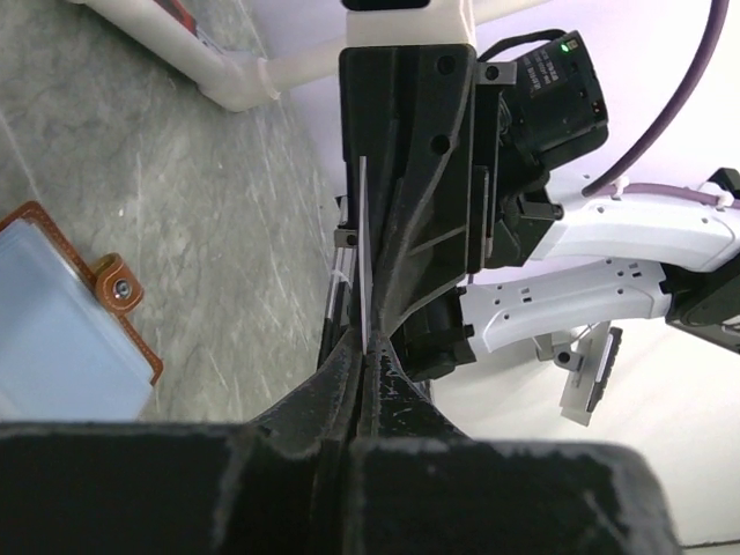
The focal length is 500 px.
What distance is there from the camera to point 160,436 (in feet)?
0.113

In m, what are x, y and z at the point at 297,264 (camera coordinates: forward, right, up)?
(0.515, -0.073, 0.013)

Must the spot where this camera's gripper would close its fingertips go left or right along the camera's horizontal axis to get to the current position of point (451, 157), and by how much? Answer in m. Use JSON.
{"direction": "right", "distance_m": 0.035}

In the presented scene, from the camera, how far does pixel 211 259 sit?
0.356 meters

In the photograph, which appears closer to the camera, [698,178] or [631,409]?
[698,178]

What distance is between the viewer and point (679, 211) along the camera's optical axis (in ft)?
1.238

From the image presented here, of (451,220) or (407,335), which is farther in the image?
(407,335)

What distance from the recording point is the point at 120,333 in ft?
0.786

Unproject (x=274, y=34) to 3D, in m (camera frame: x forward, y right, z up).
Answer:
(0.621, -0.117, 0.301)

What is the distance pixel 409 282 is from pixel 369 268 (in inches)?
0.97

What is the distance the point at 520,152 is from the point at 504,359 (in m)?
0.803

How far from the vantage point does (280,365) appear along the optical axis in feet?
1.386

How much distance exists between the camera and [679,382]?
3.330 ft

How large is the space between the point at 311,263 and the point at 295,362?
0.138 meters

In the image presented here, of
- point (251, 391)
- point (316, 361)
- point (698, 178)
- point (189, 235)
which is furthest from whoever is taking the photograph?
point (698, 178)

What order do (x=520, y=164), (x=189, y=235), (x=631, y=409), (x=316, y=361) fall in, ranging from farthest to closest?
(x=631, y=409) > (x=316, y=361) > (x=189, y=235) > (x=520, y=164)

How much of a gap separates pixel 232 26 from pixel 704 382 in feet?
3.578

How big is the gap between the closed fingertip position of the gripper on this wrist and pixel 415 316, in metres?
0.384

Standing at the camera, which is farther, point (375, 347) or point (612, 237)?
point (612, 237)

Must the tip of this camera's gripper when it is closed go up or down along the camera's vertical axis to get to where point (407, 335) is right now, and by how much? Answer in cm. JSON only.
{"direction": "down", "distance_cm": 4.4}

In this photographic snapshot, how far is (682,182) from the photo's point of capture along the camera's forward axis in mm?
674

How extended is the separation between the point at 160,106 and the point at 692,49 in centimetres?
62.5

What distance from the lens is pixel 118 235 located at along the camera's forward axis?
27.1 centimetres

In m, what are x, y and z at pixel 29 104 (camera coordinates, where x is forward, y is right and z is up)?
(0.234, -0.156, 0.079)

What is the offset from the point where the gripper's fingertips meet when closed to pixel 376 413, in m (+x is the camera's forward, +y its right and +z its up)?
(-0.065, 0.001, -0.005)

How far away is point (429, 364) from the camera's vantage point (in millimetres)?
516

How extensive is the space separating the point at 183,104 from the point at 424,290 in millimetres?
257
